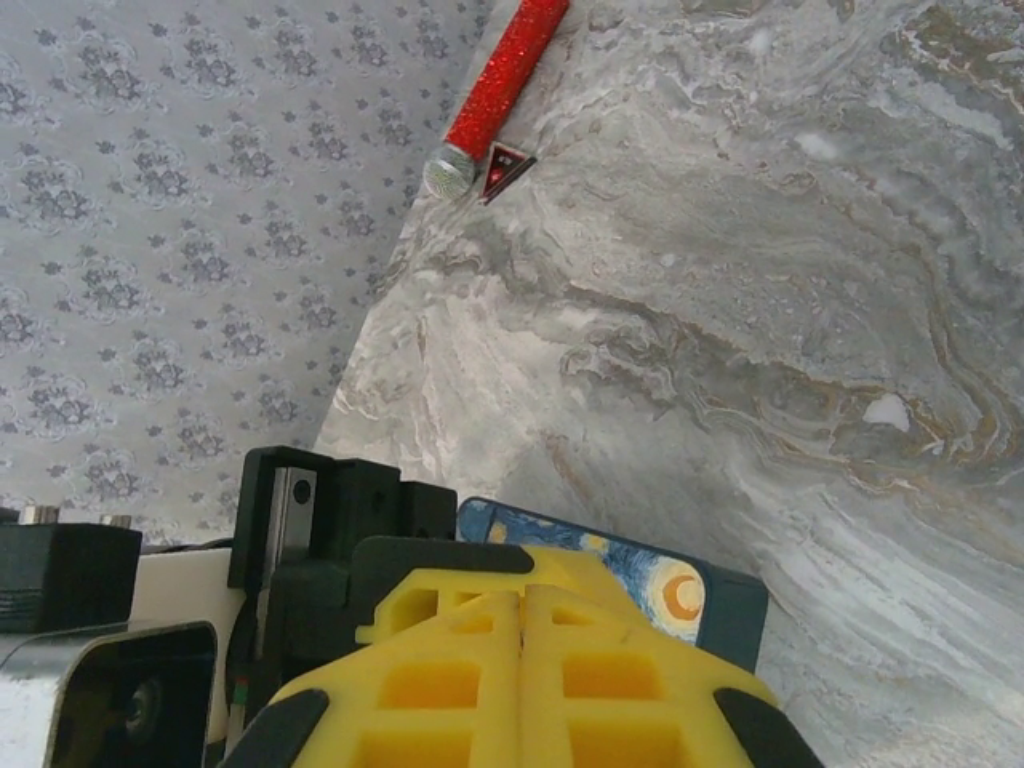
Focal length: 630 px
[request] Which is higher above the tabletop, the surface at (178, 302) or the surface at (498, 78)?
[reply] It's the surface at (178, 302).
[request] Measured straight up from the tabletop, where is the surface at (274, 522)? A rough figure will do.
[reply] Its height is 11 inches.
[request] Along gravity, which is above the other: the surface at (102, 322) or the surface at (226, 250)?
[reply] It's the surface at (102, 322).
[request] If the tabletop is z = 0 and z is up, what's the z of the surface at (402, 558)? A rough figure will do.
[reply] Its height is 10 inches.
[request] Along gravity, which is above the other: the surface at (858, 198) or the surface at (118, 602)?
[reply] The surface at (118, 602) is higher.
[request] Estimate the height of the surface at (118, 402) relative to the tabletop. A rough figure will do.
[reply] It's 7 inches up.
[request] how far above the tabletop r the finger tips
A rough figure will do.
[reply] I'd estimate 11 inches.
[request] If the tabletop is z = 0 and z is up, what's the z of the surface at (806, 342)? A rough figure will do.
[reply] It's 0 inches up.
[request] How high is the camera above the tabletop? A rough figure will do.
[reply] The camera is at 14 inches.
